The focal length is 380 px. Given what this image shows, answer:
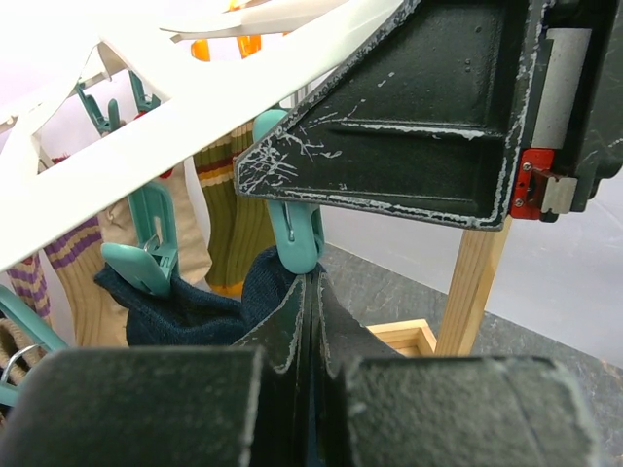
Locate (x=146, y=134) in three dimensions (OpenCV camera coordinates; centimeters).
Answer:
(-5.3, -3.1, 11.8)

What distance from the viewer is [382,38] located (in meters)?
0.104

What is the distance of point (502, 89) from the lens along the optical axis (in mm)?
96

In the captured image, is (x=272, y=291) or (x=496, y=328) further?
(x=496, y=328)

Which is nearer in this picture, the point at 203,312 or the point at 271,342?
the point at 271,342

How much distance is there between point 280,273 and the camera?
6.01 inches

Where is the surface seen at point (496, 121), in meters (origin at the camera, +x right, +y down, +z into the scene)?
(0.047, -0.030, 0.099)

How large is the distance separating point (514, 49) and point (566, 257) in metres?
0.621

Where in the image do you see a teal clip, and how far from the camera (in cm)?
[299,241], 13.9 cm

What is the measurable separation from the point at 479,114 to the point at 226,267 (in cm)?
48.2

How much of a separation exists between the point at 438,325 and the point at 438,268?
13.8 centimetres

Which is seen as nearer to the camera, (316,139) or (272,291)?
(316,139)

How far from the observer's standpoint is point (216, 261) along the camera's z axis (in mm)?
538

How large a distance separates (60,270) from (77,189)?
36.5 centimetres

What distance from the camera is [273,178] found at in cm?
12.7

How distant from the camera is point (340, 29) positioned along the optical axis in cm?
12.8

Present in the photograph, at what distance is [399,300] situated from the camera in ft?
2.341

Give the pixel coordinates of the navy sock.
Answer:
(195, 309)

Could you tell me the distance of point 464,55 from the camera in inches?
3.93
